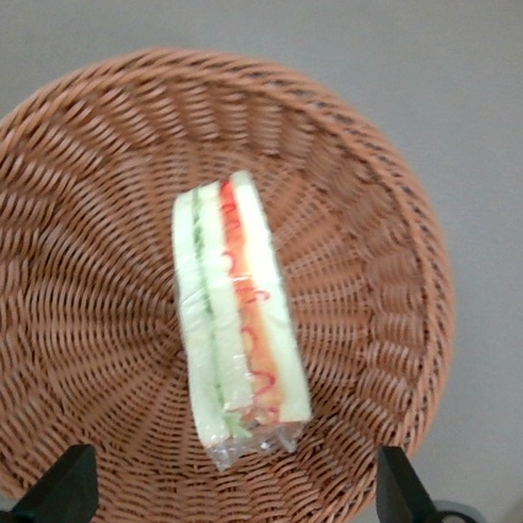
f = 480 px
How far away is the basket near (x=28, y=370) from the hand's fingertips in inches?
~8.0 inches.

How deep is the sandwich relative to the fingertips, in the gripper's pointing direction in inches?
~2.1 inches.

To aim the TCP right at the sandwich, is that up or down in the image?
Up.

Sideways adjustment for the sandwich in inches?
Left: 0.2 inches.

